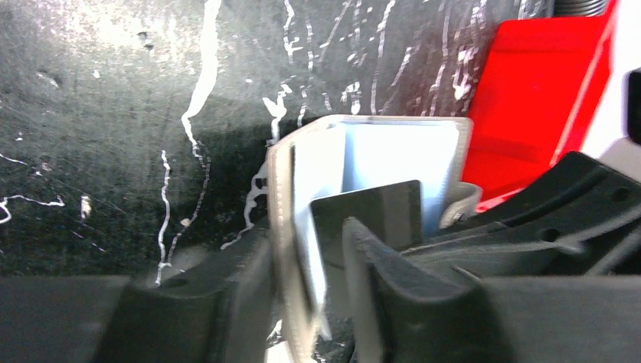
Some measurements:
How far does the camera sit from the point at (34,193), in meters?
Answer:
0.100
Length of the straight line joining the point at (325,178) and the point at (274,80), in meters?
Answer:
0.052
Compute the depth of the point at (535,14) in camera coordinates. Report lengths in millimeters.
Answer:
353
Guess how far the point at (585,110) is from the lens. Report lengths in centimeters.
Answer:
32.5
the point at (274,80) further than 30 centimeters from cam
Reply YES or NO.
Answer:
NO.
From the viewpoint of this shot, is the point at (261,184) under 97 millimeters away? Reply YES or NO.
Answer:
NO.
